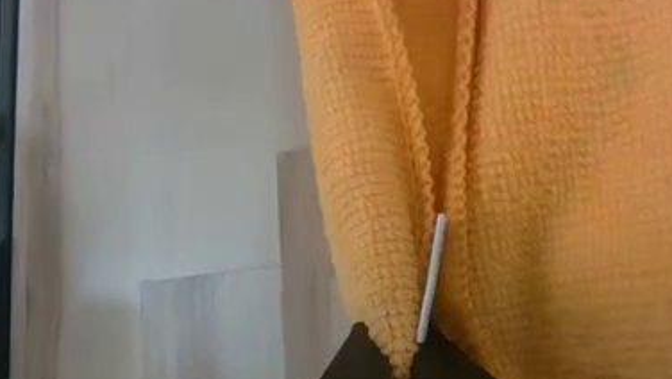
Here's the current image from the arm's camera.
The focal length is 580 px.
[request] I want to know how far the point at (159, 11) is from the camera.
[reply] 0.155 m.
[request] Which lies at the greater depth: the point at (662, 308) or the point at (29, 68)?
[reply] The point at (29, 68).
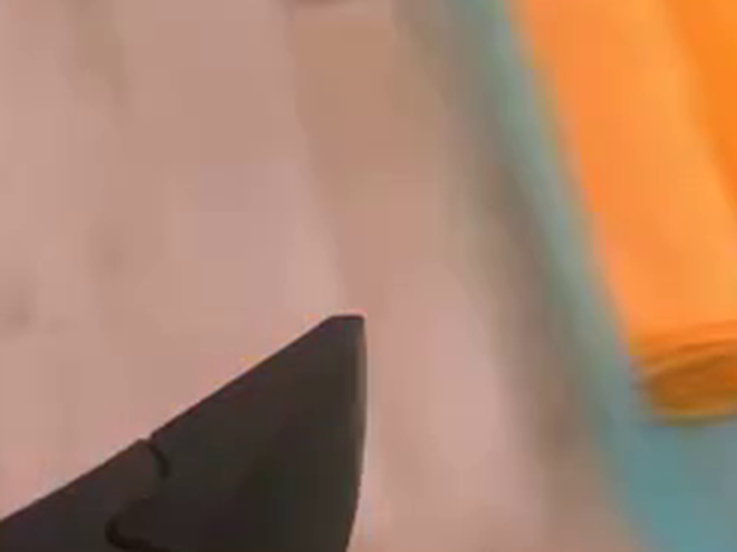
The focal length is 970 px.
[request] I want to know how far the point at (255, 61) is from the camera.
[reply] 0.280 m.
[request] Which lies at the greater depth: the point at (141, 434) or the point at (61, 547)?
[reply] The point at (141, 434).
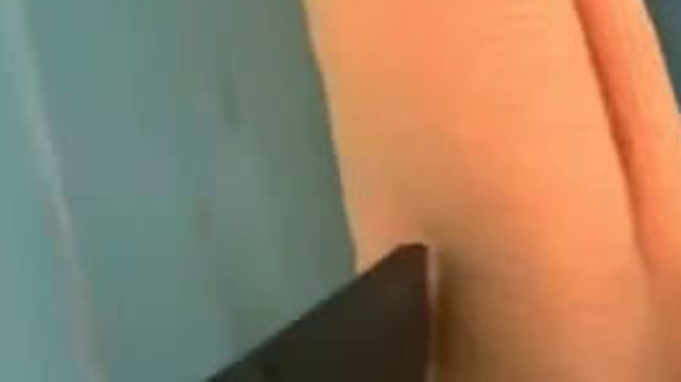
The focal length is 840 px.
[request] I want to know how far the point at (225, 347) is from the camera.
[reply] 0.147 m.
